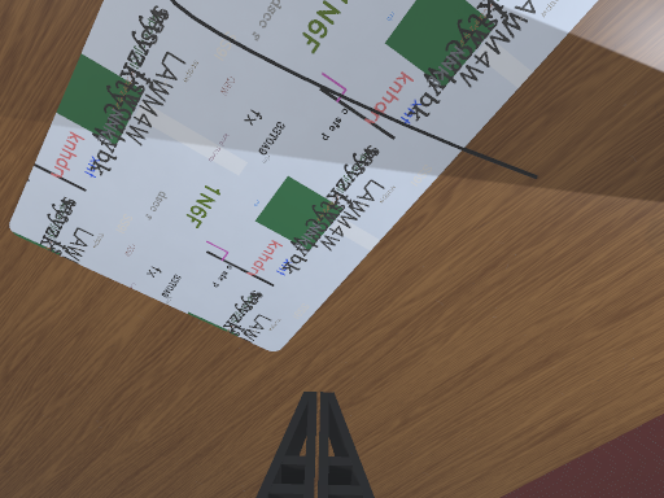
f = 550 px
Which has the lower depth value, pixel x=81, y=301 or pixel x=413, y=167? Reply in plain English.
In the depth comparison of pixel x=81, y=301 and pixel x=413, y=167, the closer one is pixel x=413, y=167.

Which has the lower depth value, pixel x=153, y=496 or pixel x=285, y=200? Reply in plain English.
In the depth comparison of pixel x=153, y=496 and pixel x=285, y=200, the closer one is pixel x=285, y=200.

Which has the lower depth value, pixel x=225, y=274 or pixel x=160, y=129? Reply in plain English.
In the depth comparison of pixel x=225, y=274 and pixel x=160, y=129, the closer one is pixel x=160, y=129.

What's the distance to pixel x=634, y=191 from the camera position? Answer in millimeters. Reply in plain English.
In this image, the depth of pixel x=634, y=191 is roughly 427 millimeters.

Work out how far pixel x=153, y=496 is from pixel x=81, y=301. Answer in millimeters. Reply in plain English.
The real-world distance between pixel x=153, y=496 and pixel x=81, y=301 is approximately 318 millimeters.

